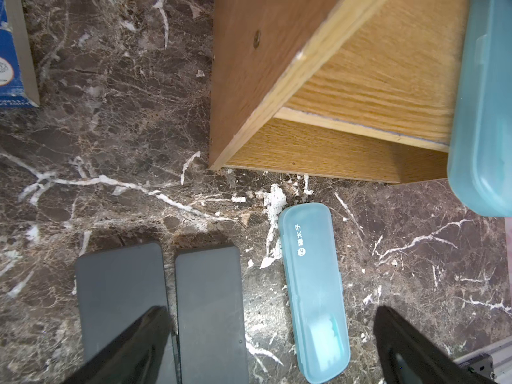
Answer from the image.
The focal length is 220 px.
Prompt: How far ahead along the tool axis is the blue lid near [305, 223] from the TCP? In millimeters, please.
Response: about 178 mm

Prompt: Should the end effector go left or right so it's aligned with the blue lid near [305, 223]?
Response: right

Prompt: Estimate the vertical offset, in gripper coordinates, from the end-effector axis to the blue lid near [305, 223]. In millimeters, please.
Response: down by 74 mm

